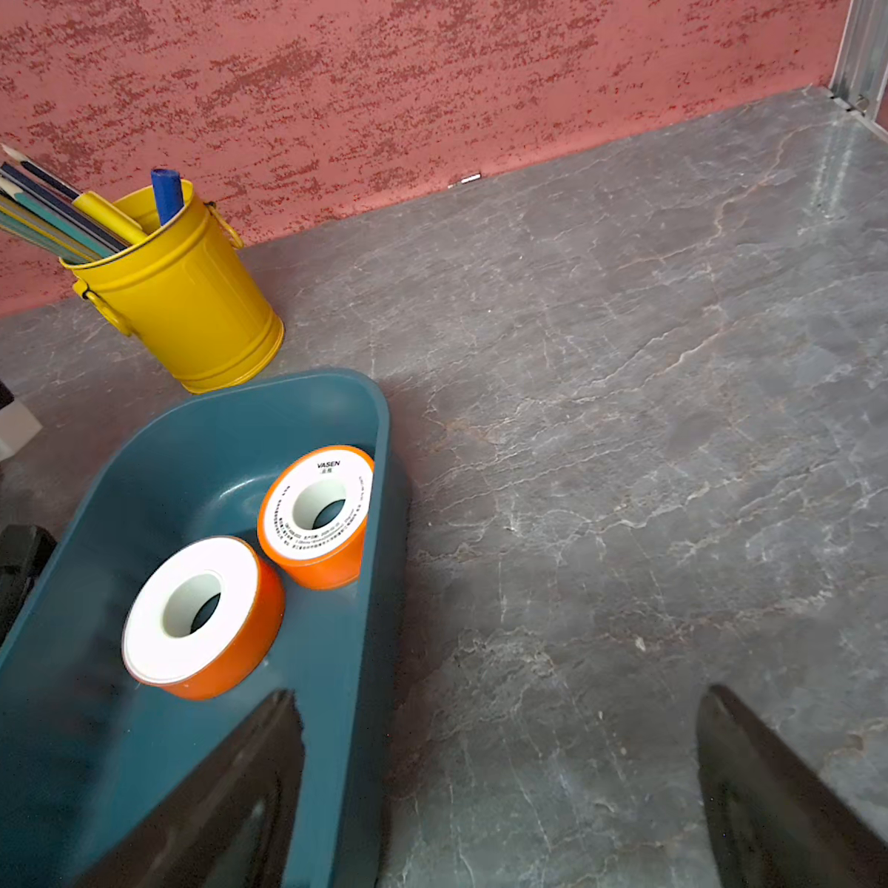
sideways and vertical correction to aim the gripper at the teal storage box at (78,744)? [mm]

left: 189, then down: 131

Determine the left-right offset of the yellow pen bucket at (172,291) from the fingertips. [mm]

left: 215

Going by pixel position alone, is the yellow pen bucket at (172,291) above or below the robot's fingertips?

above

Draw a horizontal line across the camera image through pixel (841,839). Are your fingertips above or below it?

above

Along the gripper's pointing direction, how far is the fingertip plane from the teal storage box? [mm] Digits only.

80

